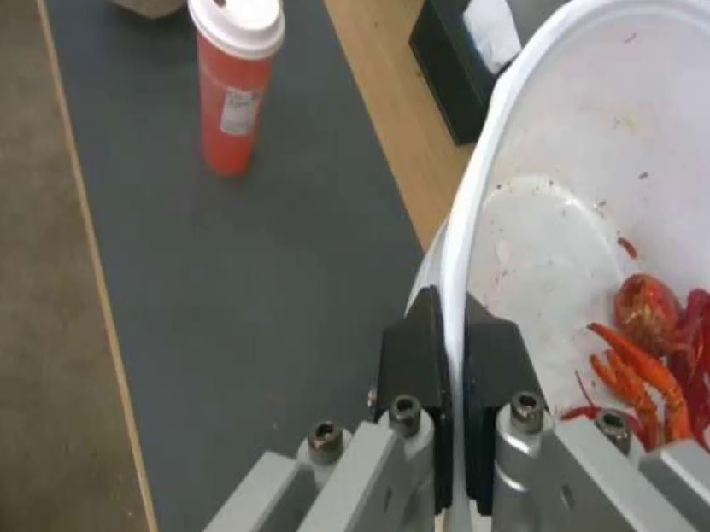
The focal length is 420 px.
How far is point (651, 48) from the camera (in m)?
0.175
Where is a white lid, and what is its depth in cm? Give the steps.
Pixel: (234, 2)
Edge pixels: (190, 12), (283, 12)
Span in the image = 283 − 190 = 93 px
Real span ≈ 8.6 cm
Distance = focal length × real span ÷ span in the image = 420 × 8.6 ÷ 93 = 38.8 cm
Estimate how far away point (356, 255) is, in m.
0.598
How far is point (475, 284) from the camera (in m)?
0.197
